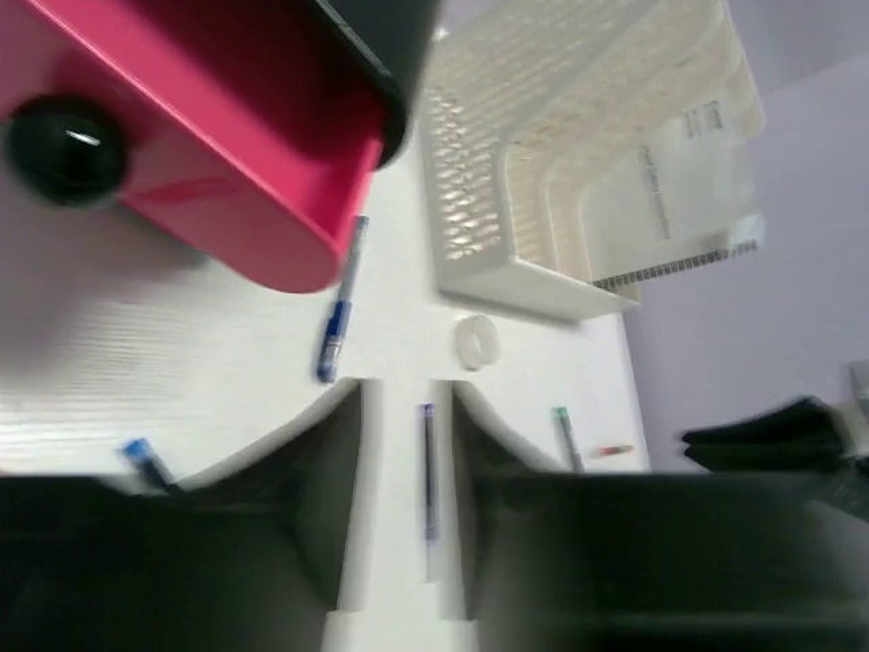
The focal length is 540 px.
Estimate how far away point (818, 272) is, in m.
0.79
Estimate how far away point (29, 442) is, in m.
0.25
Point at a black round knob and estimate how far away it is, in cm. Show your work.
Location: (64, 143)
Opposite edges: (66, 97), (66, 205)
Span in the image = 205 − 97 = 108 px
Real span ≈ 2.8 cm
Distance = focal length × real span / span in the image = 540 × 2.8 / 108 = 14.0 cm
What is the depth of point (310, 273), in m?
0.20
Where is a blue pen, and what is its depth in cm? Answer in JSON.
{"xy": [336, 326], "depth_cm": 40.0}
